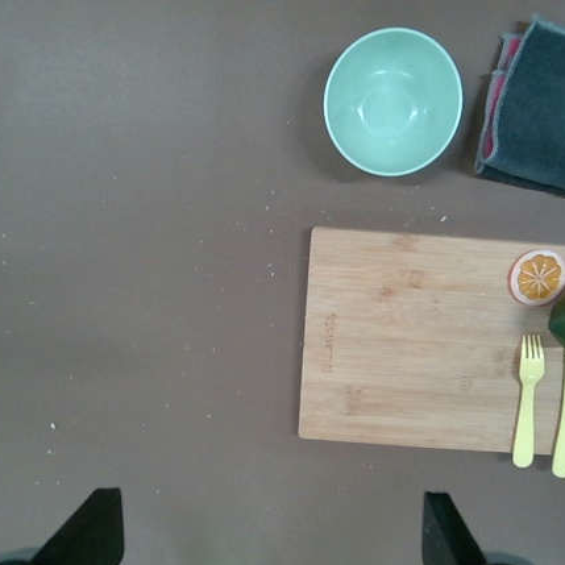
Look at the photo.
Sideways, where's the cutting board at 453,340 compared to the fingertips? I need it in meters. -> Right: 0.165 m.
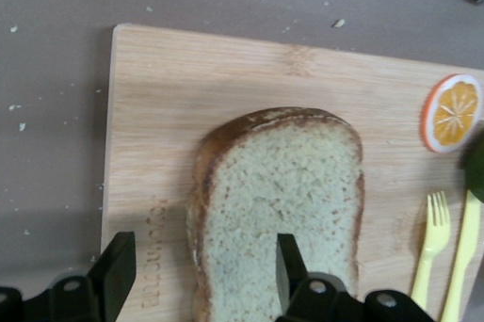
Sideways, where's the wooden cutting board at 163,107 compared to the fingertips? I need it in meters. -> Left: 0.023 m.
